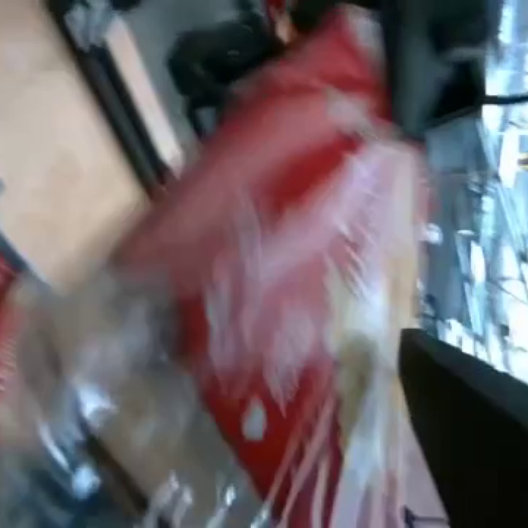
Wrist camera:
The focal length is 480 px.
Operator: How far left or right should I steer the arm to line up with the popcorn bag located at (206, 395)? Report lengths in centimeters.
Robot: 2.1 cm left.
